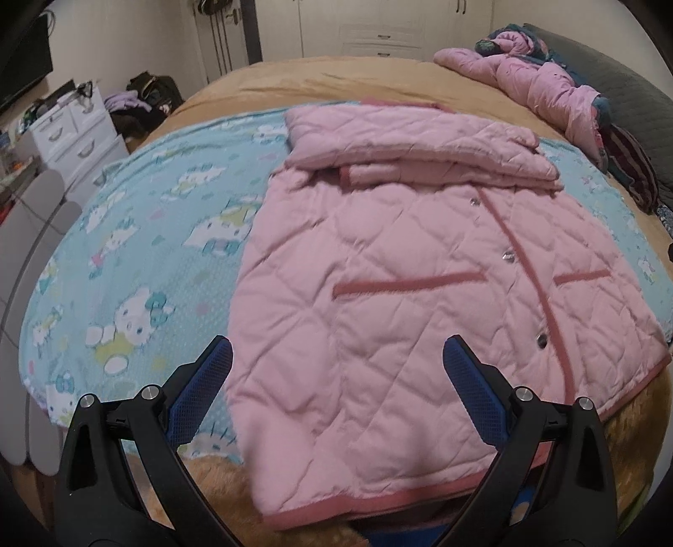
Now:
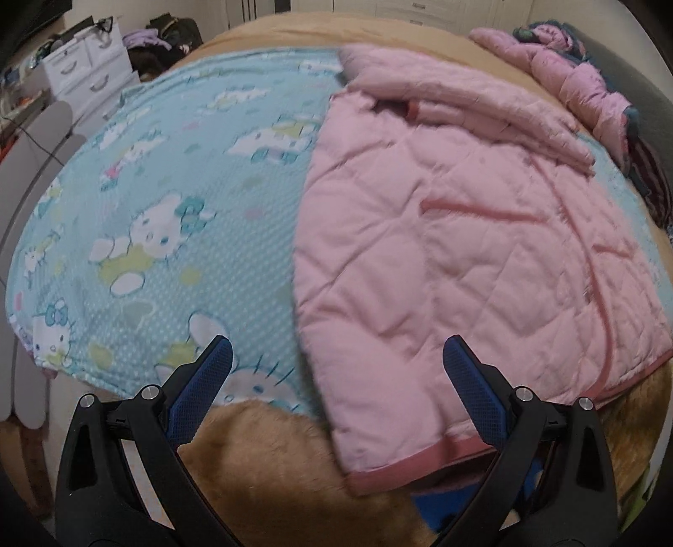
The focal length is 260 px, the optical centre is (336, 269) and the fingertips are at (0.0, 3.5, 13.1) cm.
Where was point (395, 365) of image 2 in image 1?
[305, 437]
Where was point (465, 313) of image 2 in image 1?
[371, 390]
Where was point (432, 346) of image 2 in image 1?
[344, 418]
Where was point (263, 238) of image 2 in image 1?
[209, 330]
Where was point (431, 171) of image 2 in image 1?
[353, 247]
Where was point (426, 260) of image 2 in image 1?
[337, 343]
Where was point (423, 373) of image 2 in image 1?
[334, 442]
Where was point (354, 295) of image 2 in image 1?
[267, 382]
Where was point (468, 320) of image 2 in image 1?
[375, 397]
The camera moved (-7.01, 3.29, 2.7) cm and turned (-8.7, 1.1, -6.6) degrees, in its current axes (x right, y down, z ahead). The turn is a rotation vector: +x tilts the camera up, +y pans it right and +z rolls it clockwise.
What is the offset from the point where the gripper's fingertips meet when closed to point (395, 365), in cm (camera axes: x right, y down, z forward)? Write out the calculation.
Match in image 1: (305, 437)
Lens distortion: too large to triangulate
Depth ≈ 12.9 cm
Right of the camera ≈ 3.2 cm
Down from the camera ≈ 5.2 cm
Offset = (right, down, depth) − fingertips = (3.2, 5.2, 12.9) − (0.0, 3.5, 13.1) = (3.2, 1.7, -0.2) cm
Would the fingertips close on that exact spot? maybe
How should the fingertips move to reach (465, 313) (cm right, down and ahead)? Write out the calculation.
Match in image 1: (371, 390)
Lens distortion: too large to triangulate
Depth ≈ 15.1 cm
Right of the camera ≈ 8.3 cm
Down from the camera ≈ 2.9 cm
Offset = (right, down, depth) − fingertips = (8.3, 2.9, 15.1) − (0.0, 3.5, 13.1) = (8.3, -0.6, 2.0) cm
Would the fingertips close on that exact spot? no
